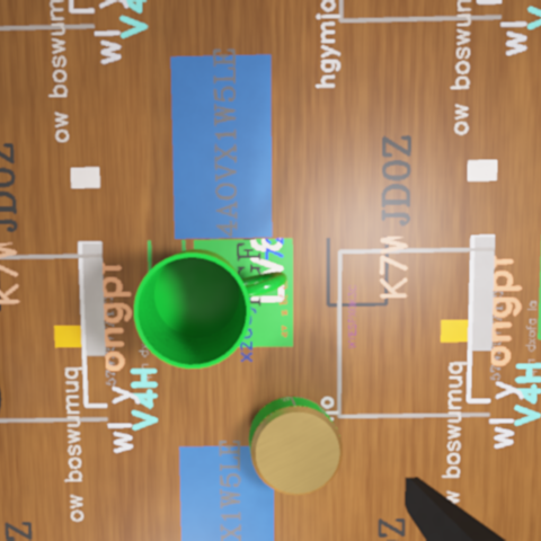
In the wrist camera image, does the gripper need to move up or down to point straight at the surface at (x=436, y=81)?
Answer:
up
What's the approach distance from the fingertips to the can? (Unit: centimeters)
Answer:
29.5
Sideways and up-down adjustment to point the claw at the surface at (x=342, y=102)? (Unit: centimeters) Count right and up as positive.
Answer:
(+13.8, +18.5)
